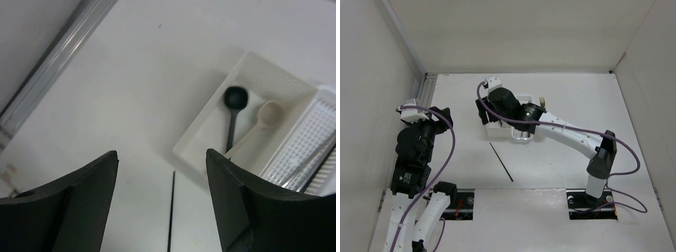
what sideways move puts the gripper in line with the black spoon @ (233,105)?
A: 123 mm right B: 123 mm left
A

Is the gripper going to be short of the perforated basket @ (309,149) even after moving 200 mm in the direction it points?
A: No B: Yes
A

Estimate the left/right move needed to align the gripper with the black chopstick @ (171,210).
10 mm right

